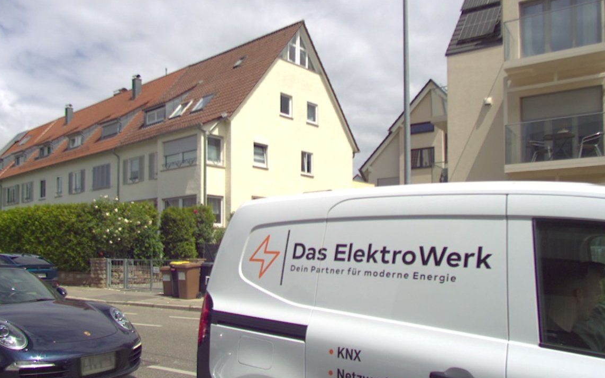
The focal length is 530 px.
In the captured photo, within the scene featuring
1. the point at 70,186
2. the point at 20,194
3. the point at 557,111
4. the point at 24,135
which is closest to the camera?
the point at 557,111

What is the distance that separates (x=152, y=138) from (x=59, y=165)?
548 inches

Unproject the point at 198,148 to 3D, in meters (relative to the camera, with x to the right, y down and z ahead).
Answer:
(-5.06, -1.87, 25.29)

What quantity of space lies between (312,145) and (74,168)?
17.6 meters

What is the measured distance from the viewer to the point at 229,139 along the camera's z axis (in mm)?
26146

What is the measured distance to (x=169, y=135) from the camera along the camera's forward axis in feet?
87.6

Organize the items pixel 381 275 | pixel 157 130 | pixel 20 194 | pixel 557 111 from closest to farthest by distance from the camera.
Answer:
pixel 381 275 → pixel 557 111 → pixel 157 130 → pixel 20 194

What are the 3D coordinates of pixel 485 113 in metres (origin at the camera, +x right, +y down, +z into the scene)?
(5.43, -2.16, 16.55)

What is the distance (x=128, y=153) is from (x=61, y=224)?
11945 mm

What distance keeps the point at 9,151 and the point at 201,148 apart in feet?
124

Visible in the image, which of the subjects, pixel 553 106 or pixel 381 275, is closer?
pixel 381 275

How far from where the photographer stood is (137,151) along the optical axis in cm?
3133

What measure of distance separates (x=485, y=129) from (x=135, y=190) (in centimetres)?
2148

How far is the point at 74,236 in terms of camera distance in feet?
65.6

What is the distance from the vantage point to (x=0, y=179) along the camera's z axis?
4430 centimetres

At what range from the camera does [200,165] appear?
25.1 metres

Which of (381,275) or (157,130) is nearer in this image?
(381,275)

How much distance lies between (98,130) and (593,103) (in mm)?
32381

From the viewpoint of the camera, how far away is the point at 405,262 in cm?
243

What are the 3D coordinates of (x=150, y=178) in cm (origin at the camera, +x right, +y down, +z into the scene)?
(-883, -59, 3018)

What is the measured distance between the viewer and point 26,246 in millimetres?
21981

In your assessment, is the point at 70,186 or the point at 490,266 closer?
the point at 490,266

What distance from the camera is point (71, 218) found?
20.4 metres
